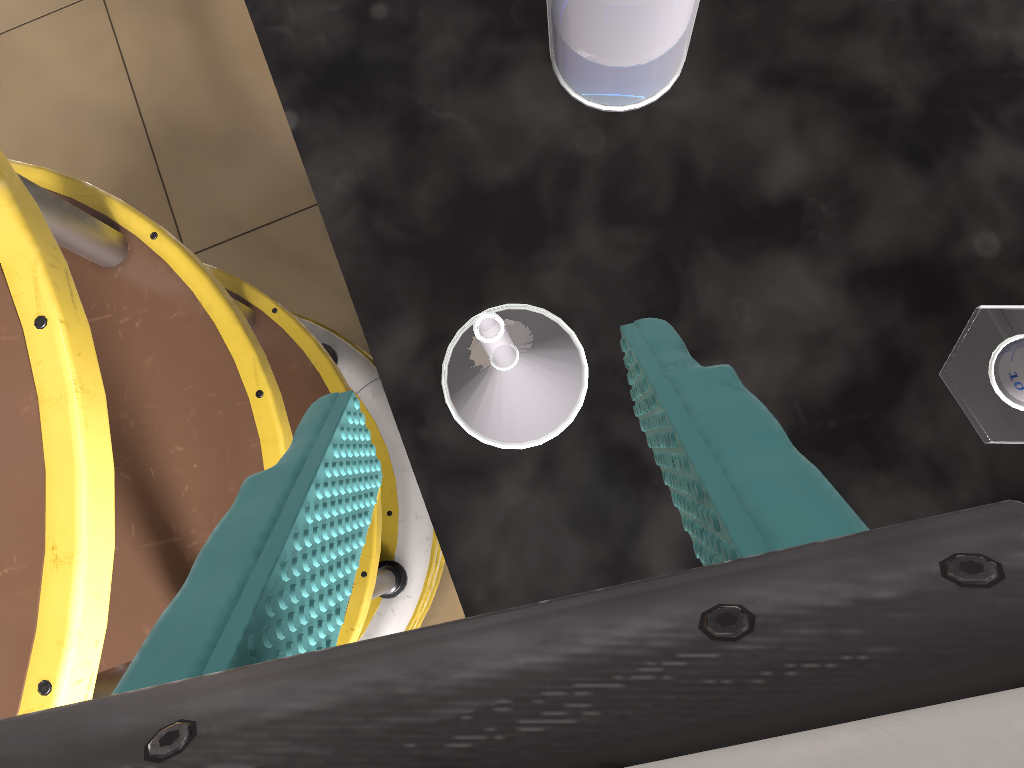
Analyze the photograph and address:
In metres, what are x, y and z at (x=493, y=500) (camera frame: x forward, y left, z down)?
(0.372, 0.009, 0.056)

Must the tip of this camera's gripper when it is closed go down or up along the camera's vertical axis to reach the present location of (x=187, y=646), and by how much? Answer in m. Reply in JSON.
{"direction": "down", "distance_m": 0.030}

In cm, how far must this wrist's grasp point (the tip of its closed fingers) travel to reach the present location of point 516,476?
19.2

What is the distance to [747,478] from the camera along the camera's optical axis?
0.105 m

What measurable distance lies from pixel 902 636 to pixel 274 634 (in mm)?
82

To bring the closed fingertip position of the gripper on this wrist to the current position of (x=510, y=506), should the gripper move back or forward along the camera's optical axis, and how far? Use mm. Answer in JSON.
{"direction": "forward", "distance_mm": 185}

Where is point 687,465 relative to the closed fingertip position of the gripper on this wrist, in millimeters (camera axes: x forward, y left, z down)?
(-68, -30, 8)

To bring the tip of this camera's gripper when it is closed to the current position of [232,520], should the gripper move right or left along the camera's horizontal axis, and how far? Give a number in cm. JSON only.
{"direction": "left", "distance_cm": 4.4}

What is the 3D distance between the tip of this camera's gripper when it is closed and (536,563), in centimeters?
19.8

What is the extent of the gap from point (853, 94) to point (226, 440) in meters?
0.440

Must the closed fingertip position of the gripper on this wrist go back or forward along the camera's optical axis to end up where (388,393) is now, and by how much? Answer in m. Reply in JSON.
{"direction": "forward", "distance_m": 0.199}

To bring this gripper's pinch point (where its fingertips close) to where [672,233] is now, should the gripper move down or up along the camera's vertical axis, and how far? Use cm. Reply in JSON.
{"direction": "up", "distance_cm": 7.9}

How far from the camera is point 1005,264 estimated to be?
1.206 ft

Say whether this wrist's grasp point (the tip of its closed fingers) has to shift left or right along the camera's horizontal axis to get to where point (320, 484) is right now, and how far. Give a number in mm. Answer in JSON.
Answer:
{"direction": "left", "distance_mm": 32}

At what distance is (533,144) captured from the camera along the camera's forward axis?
397mm

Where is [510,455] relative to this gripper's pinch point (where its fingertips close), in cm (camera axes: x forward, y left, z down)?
(18.9, -0.3, 3.0)

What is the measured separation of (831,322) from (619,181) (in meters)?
0.124

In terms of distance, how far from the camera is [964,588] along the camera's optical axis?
0.063 meters

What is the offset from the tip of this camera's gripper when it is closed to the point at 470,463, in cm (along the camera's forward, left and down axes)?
(19.0, 1.7, 3.4)

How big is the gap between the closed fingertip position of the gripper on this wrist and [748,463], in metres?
0.085
